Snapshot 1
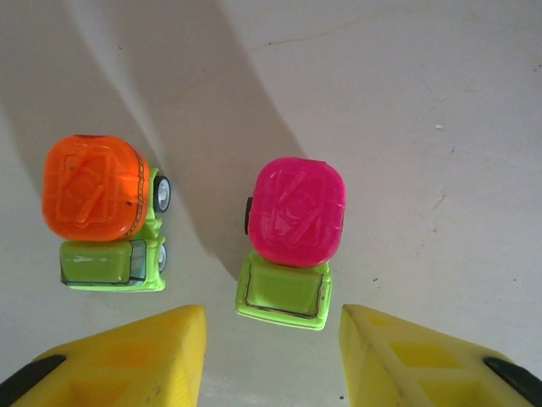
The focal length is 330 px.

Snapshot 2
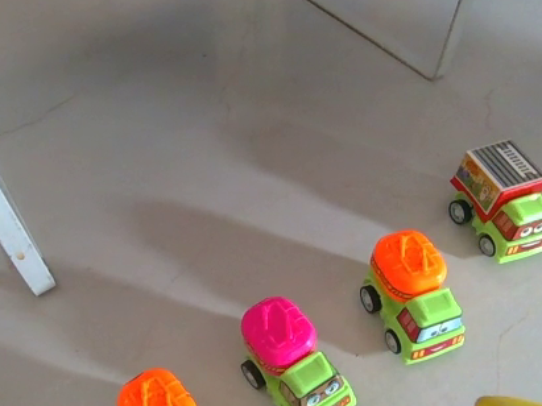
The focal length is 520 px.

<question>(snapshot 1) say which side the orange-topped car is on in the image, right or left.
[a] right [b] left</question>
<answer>b</answer>
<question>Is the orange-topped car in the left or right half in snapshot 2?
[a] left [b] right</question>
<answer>b</answer>
